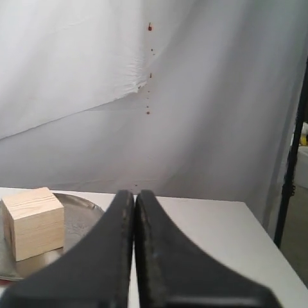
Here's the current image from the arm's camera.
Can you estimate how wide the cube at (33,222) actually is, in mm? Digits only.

102

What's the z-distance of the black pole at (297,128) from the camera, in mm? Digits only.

996

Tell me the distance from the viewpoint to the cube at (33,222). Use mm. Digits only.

507

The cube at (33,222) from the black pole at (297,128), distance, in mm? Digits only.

851

